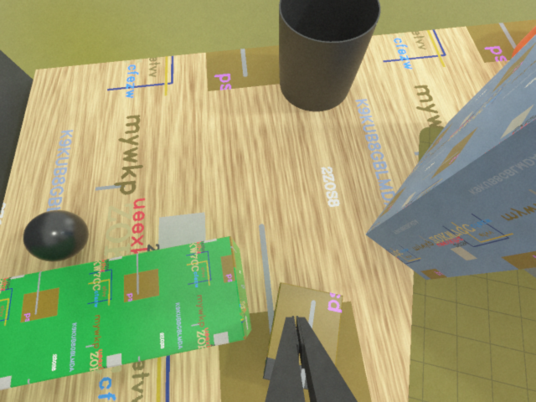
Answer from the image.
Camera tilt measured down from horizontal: 70 deg
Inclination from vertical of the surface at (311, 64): 1 deg
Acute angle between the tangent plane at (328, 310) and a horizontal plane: 0 deg
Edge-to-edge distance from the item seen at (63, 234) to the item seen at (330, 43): 21 centimeters
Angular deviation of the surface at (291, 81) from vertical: 2 deg
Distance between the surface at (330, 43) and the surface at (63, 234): 24 centimeters
